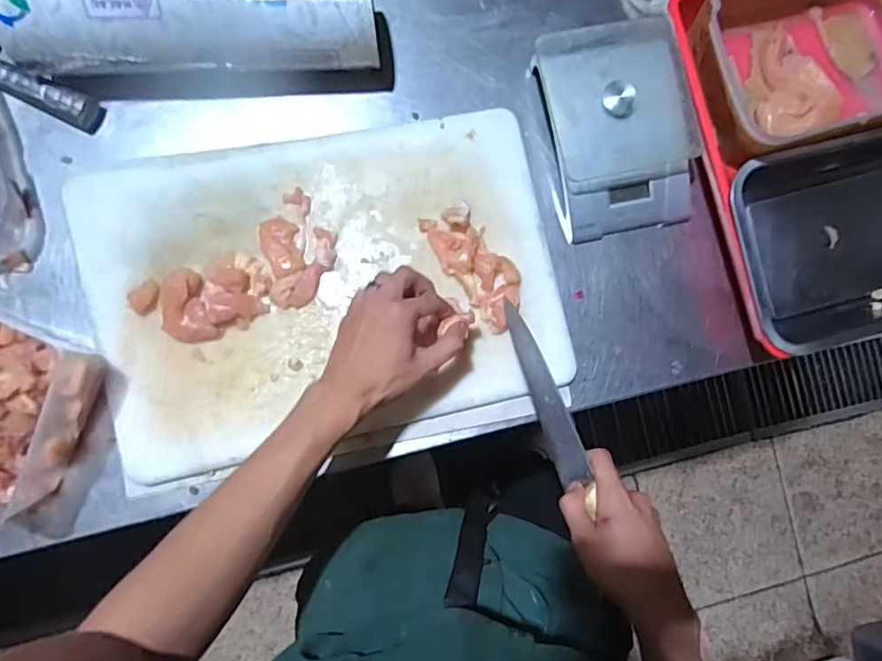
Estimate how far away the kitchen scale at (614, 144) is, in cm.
57.7
